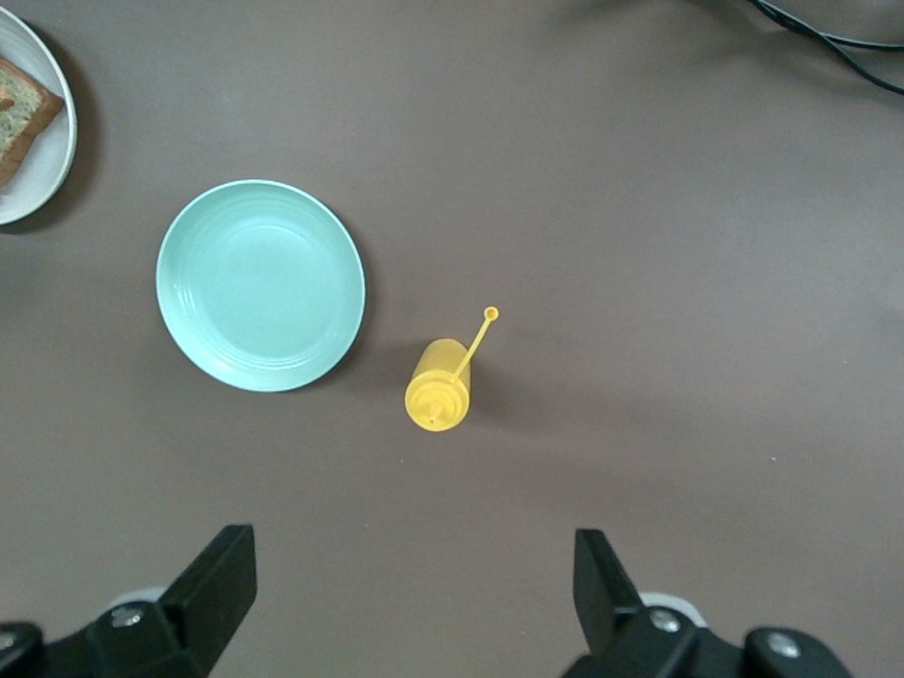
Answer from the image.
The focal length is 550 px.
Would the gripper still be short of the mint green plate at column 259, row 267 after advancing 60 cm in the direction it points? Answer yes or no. no
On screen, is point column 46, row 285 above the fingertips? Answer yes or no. Yes.
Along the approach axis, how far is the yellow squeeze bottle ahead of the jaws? I'd say 23 cm.
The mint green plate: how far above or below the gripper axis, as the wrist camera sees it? Offset is 9 cm up.
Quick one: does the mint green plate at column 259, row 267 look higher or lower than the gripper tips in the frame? The mint green plate at column 259, row 267 is higher in the frame.
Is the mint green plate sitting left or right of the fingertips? It's left for the mint green plate.
